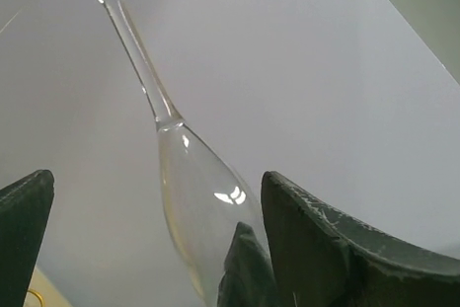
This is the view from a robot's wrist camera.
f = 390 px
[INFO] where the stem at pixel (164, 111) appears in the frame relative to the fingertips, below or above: above
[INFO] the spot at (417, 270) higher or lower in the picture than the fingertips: lower
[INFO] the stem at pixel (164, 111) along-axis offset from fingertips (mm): 46
